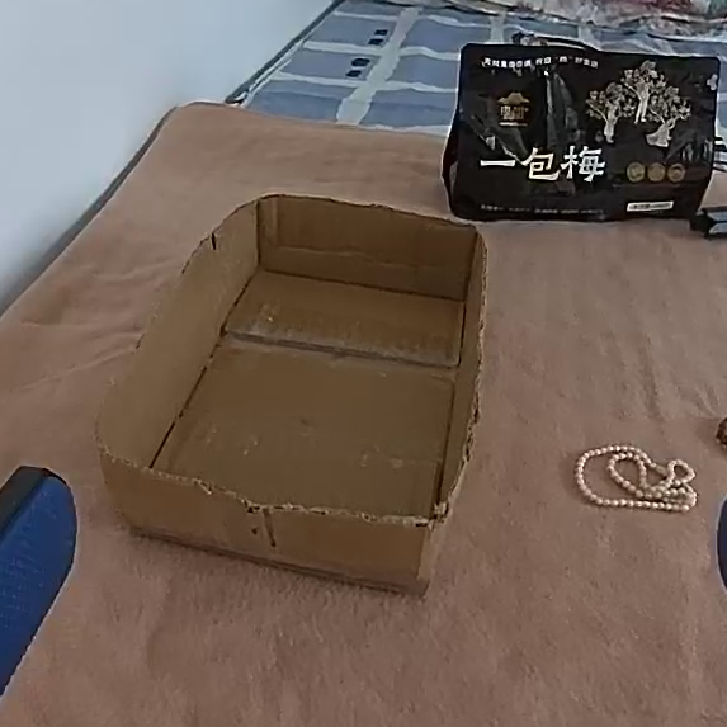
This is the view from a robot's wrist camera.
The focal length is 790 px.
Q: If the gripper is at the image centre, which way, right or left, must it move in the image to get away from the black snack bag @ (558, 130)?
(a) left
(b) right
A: a
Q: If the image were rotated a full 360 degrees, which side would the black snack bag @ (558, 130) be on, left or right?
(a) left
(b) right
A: b
